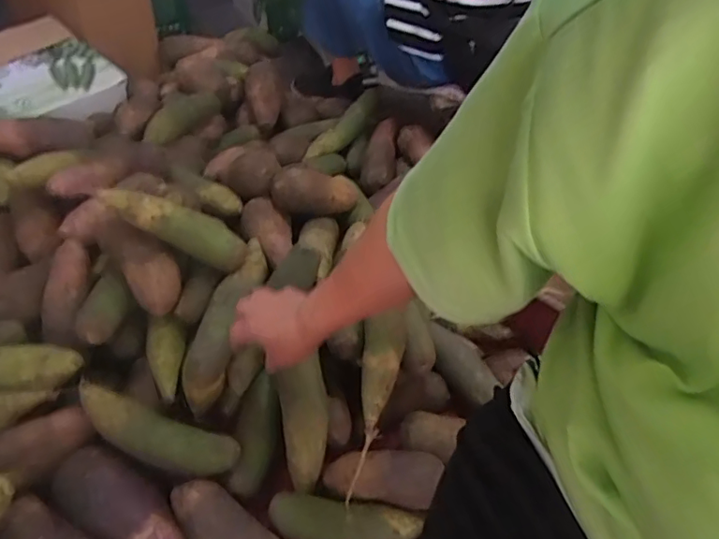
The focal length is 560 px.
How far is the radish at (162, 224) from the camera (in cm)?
71.5
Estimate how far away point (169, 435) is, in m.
0.625
